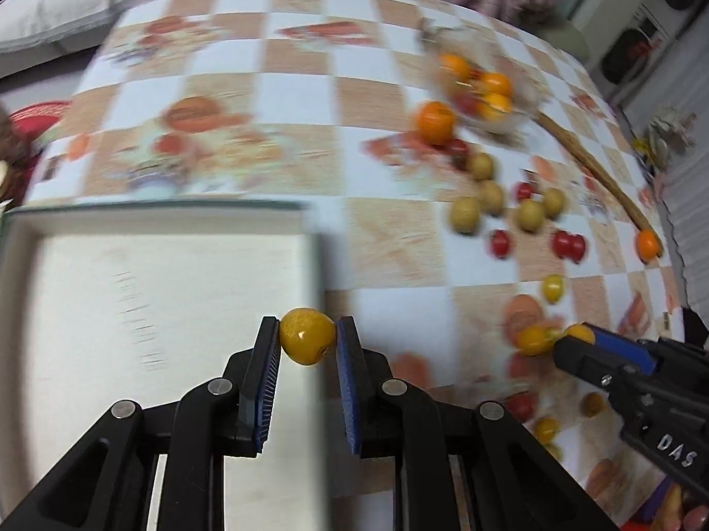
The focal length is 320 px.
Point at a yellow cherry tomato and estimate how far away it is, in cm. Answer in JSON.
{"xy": [306, 330], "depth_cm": 11.1}
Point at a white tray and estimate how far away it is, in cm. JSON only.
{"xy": [108, 305], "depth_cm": 16.4}
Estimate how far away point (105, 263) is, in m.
0.173
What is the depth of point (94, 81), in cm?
24.0
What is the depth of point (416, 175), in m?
0.225
